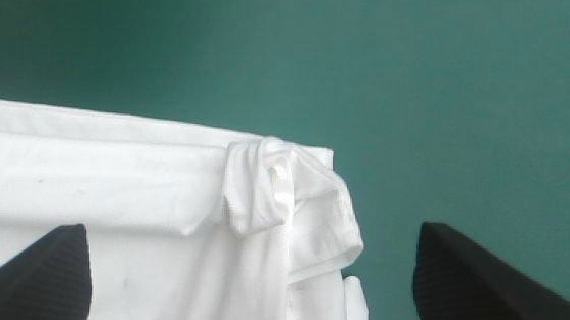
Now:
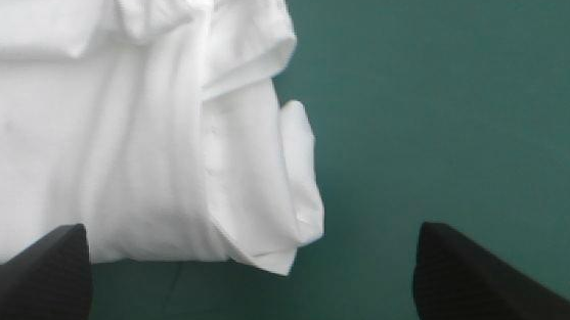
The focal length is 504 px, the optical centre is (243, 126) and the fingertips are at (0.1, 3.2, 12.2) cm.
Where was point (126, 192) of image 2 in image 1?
out of view
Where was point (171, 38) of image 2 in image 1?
[262, 229]
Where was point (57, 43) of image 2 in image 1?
[174, 225]
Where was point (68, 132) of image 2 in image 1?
[170, 292]
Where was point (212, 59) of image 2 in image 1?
[294, 249]
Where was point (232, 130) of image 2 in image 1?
[306, 306]
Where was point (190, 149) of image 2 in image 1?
out of view
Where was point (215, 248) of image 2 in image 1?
out of view
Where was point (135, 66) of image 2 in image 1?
[230, 246]
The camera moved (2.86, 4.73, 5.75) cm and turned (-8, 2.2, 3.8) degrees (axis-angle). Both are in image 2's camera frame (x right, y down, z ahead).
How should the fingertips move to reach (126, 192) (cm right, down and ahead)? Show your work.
In image 1: out of view, so can't triangulate
Estimated depth ≈ 18.6 cm
Right of the camera = (x − centre x) × depth ÷ focal length = (126 − 243) × 18.6 ÷ 504 = -4.3 cm
Down from the camera = (y − centre y) × depth ÷ focal length = (192 − 126) × 18.6 ÷ 504 = 2.4 cm
From the fingertips = (right, down, depth) − fingertips = (-4.3, 2.4, 18.6) − (0.1, 3.2, 12.2) = (-4.4, -0.8, 6.4) cm
If I closed now, would that point be between the fingertips? no
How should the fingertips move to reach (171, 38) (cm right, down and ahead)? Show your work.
In image 1: (262, 229)
Lens distortion: small
Without the rotation = (262, 229) rotated by (8, -2.2, -3.8) degrees = (247, 156)
Parallax in y = 156 − 38 = 118 px
Pixels from centre = 156 − 126 = 30 px
Depth = (focal length × move down − pixels from centre × move ahead) ÷ parallax = (504 × 4.73 − 30 × 5.75) ÷ 118 = (2383.92 − 172.5) ÷ 118 = 2211.42 ÷ 118 = 18.7 cm
Right of the camera = (x − centre x) × depth ÷ focal length = (171 − 243) × 18.7 ÷ 504 = -2.7 cm
Down from the camera = (y − centre y) × depth ÷ focal length = (38 − 126) × 18.7 ÷ 504 = -3.3 cm
From the fingertips = (right, down, depth) − fingertips = (-2.7, -3.3, 18.7) − (0.1, 3.2, 12.2) = (-2.8, -6.5, 6.5) cm
If I closed now, would that point be between the fingertips? no
